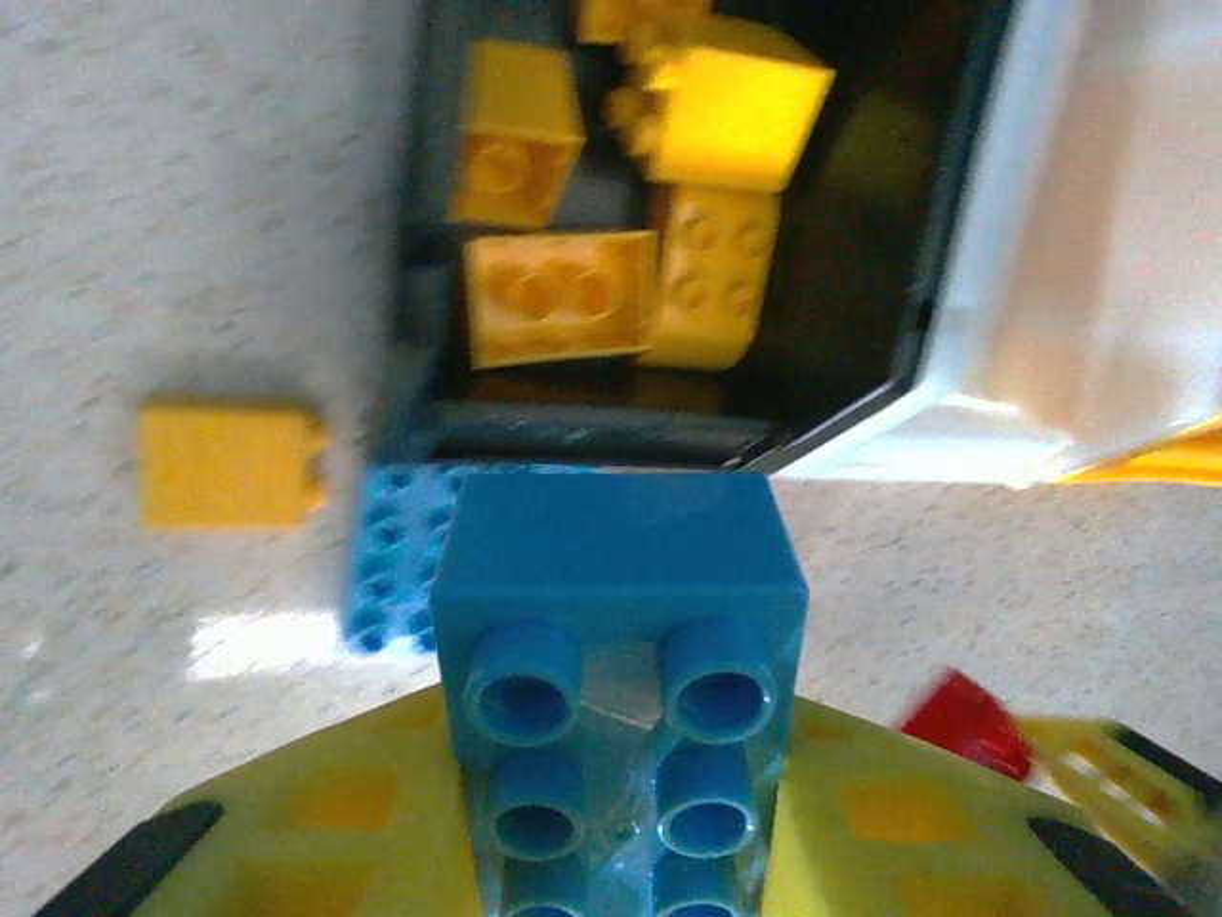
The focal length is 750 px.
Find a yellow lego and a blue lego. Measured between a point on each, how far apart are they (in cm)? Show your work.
Yellow lego: at (222, 463), depth ~ 18.3 cm
Blue lego: at (621, 612), depth ~ 6.3 cm
Difference across the image ~ 9.8 cm
Depth difference = 18.3 - 6.3 = 12.0 cm
Total distance = sqrt(difference across the image**2 + depth difference**2) = sqrt(9.8**2 + 12.0**2) = 15.5 cm
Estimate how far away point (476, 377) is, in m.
0.187
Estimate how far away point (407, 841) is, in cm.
5.8
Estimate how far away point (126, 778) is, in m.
0.215
